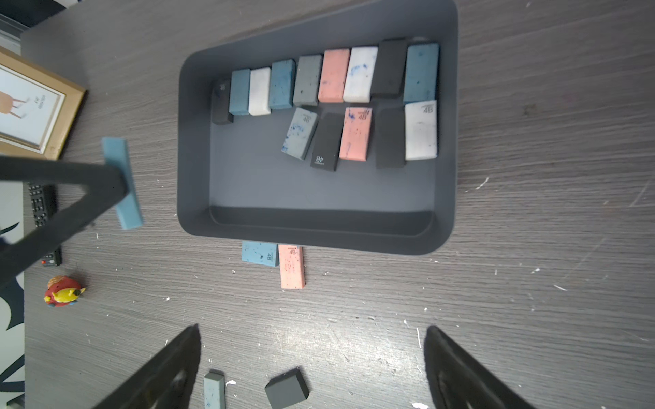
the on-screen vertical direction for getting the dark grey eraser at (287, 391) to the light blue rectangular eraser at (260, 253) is up
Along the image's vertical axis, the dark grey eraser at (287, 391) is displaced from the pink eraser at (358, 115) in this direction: down.
